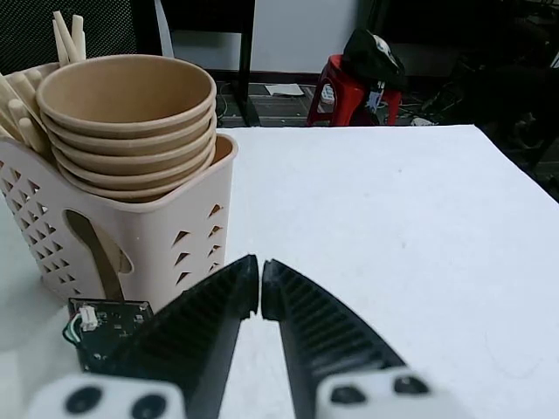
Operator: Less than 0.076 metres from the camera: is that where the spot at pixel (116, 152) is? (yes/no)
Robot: no
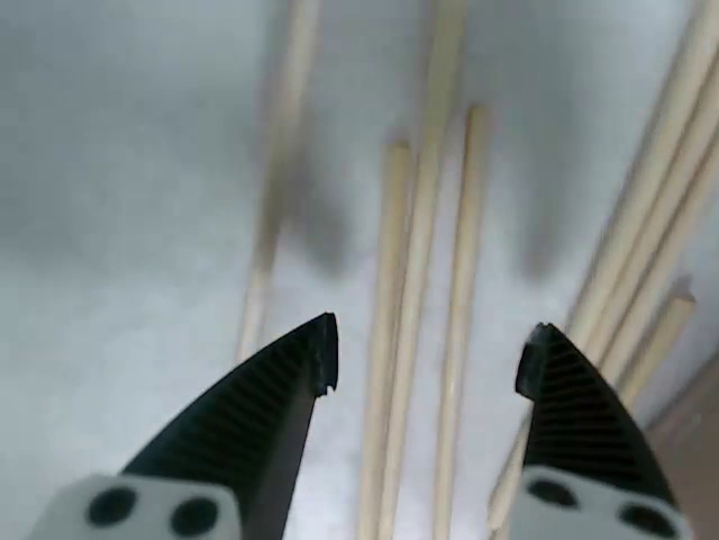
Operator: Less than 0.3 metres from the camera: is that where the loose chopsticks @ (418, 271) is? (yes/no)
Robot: yes
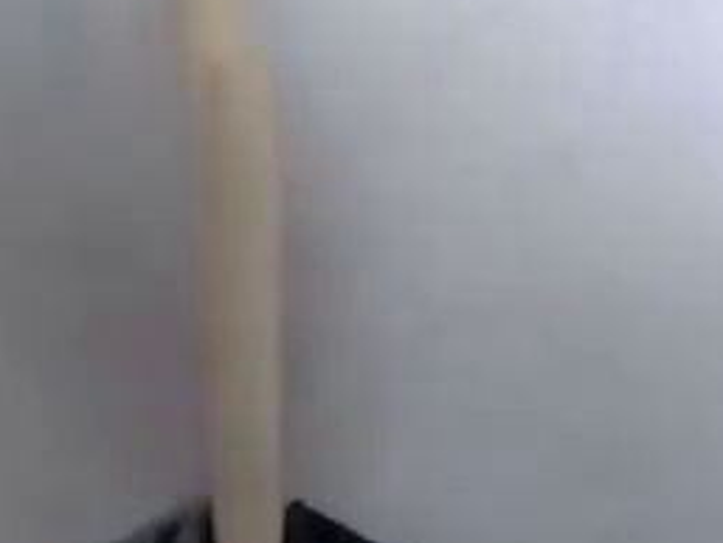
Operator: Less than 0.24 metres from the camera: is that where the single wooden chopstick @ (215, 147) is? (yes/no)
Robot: yes
